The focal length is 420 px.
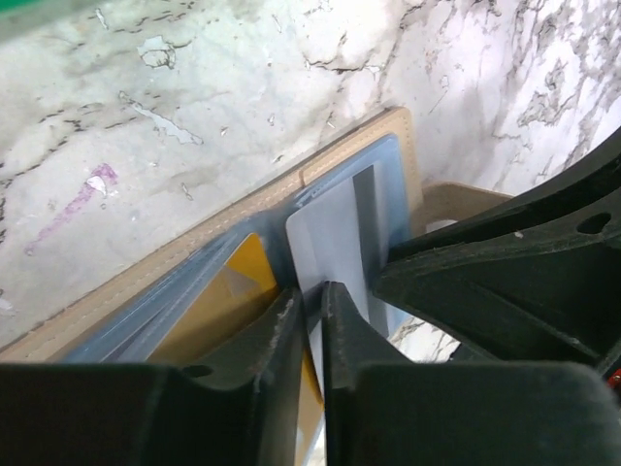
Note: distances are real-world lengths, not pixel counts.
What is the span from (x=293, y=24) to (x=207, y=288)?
0.274 ft

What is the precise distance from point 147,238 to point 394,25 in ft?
0.386

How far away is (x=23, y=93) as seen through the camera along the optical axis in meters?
0.090

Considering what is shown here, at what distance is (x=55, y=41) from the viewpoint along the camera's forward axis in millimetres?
92

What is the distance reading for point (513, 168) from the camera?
257mm

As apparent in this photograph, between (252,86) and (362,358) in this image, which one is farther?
(252,86)

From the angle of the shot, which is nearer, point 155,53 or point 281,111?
point 155,53

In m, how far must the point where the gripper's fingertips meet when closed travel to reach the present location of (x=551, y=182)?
0.097

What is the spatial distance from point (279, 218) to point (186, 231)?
31 mm

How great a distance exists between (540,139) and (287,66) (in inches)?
8.61

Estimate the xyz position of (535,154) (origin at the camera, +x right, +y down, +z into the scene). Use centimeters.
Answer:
(15.2, -5.3, 27.5)

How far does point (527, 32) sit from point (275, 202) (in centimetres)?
19.0

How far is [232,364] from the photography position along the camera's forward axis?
77 millimetres

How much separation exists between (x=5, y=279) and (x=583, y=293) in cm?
16.1

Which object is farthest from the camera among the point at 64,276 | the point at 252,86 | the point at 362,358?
the point at 252,86

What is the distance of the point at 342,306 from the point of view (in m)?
0.114

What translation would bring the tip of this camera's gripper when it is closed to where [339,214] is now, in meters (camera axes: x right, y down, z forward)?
(0.009, -0.027, 0.003)

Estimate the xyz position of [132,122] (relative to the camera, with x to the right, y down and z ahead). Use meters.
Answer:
(-0.043, -0.027, 0.105)

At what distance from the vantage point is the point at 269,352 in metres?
0.084

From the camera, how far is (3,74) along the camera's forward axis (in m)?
0.088

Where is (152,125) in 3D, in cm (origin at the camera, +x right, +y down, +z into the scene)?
(-4.0, -2.7, 10.9)

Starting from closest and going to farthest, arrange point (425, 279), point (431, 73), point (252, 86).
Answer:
point (252, 86) < point (425, 279) < point (431, 73)

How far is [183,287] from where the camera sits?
120 mm

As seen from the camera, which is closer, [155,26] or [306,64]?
[155,26]

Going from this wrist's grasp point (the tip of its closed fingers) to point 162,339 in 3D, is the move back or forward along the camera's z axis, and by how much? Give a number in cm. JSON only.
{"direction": "back", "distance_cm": 3.1}

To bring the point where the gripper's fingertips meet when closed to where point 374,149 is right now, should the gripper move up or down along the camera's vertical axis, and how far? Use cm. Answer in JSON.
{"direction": "up", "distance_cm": 5.2}

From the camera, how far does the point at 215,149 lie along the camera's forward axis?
0.399 feet
